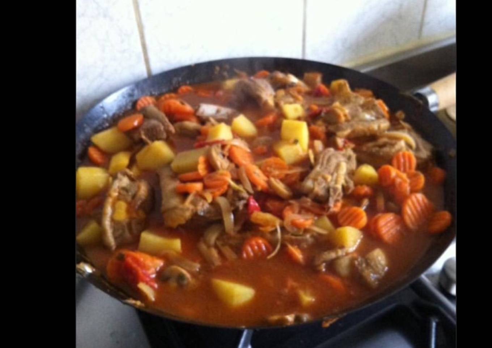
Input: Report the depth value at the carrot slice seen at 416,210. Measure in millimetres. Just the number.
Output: 628
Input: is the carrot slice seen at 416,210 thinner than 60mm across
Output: Yes.
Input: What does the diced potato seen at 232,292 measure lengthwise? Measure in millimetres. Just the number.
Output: 32
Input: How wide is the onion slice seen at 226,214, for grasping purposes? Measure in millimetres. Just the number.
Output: 9
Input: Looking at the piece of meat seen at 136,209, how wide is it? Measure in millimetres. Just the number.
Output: 35
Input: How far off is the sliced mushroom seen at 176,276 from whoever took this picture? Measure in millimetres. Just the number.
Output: 576
